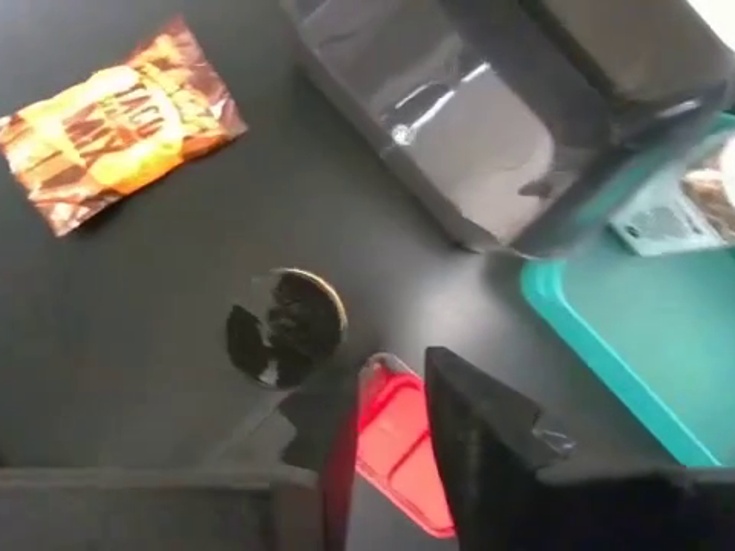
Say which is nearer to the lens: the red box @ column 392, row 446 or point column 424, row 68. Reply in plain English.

Checking the red box @ column 392, row 446 against point column 424, row 68, the one with less depth is the red box @ column 392, row 446.

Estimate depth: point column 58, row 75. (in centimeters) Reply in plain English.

Looking through the camera, point column 58, row 75 is about 28.3 cm away.

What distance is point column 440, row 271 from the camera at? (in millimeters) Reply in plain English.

Point column 440, row 271 appears at a camera distance of 299 mm.

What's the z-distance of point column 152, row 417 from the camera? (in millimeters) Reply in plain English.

In camera coordinates, point column 152, row 417 has a depth of 285 mm.

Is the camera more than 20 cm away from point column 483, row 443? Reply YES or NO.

NO

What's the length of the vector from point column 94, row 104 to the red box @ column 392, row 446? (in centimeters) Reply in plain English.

As the crow flies, point column 94, row 104 to the red box @ column 392, row 446 is 24.2 cm.

